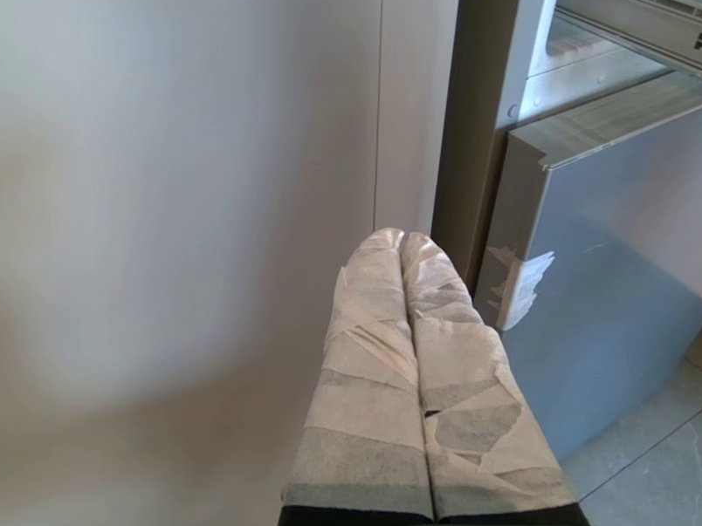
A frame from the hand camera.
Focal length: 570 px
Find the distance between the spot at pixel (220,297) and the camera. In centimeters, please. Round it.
43

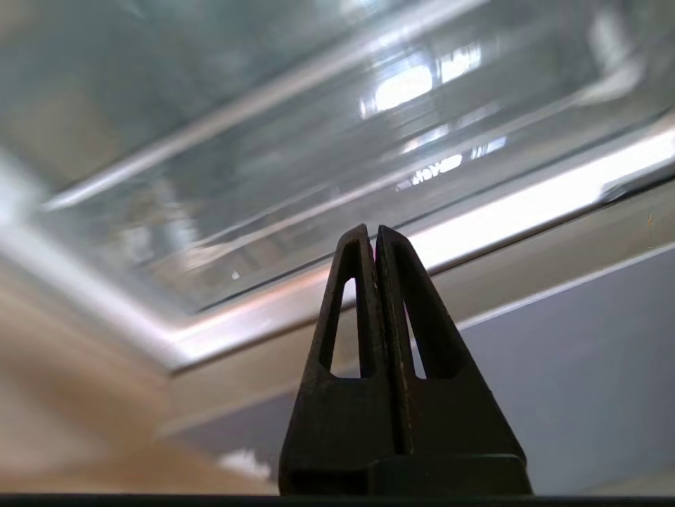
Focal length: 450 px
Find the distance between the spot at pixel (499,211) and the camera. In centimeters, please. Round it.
39

